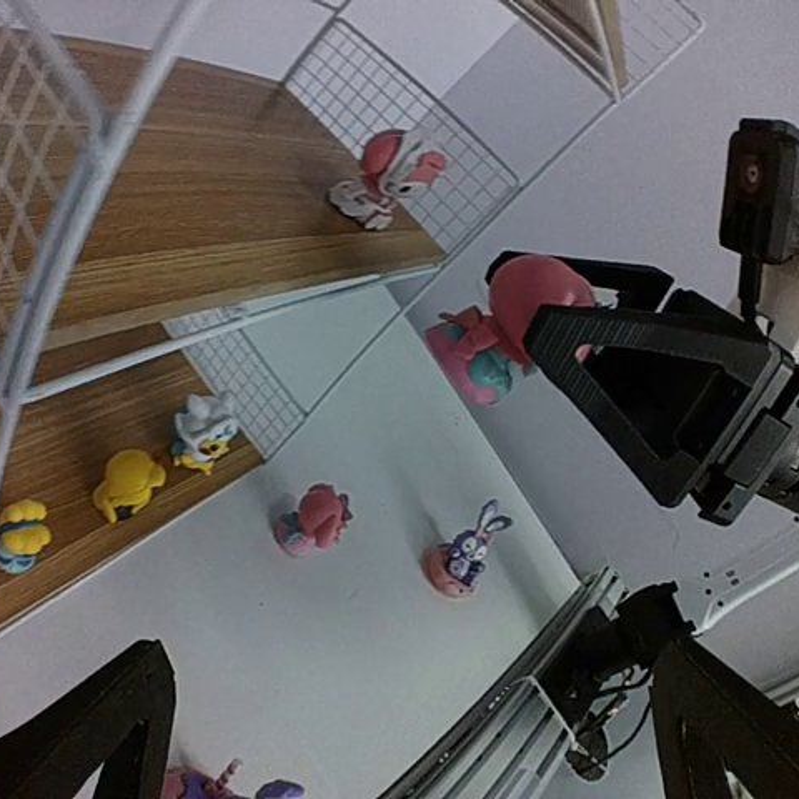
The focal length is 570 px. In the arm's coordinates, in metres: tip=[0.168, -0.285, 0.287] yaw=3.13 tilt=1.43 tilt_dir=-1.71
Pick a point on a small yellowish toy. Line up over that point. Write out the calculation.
Small yellowish toy: at (22, 528)
Spot straight below the gripper: (69, 791)
Gap right in the picture ~ -0.082 m
Gap up in the picture ~ 0.112 m
Picture right, in the arm's axes = (cos(yaw), sin(yaw)) = (cos(3.13), sin(3.13)) = (-1.000, 0.012)
Picture up, in the arm's axes = (-sin(yaw), cos(yaw)) = (-0.012, -1.000)
Move = gap right * picture right + gap up * picture up = -0.082 * (-1.000, 0.012) + 0.112 * (-0.012, -1.000) = (0.081, -0.113) m
Goal = tip + move = (0.168, -0.285) + (0.081, -0.113) = (0.249, -0.398) m
Distance to move = sqrt(0.081**2 + (-0.113)**2) = 0.139 m
Lined up to begin with (within 0.02 m)? 0.139 >= 0.02, so no
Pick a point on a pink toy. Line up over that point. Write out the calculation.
Pink toy: at (315, 528)
Spot straight below the gripper: (69, 791)
Gap right in the picture ~ 0.107 m
Gap up in the picture ~ 0.240 m
Picture right, in the arm's axes = (cos(yaw), sin(yaw)) = (cos(3.13), sin(3.13)) = (-1.000, 0.012)
Picture up, in the arm's axes = (-sin(yaw), cos(yaw)) = (-0.012, -1.000)
Move = gap right * picture right + gap up * picture up = 0.107 * (-1.000, 0.012) + 0.240 * (-0.012, -1.000) = (-0.110, -0.239) m
Goal = tip + move = (0.168, -0.285) + (-0.110, -0.239) = (0.058, -0.524) m
Distance to move = sqrt((-0.110)**2 + (-0.239)**2) = 0.263 m
Lined up to begin with (within 0.02 m)? 0.263 >= 0.02, so no
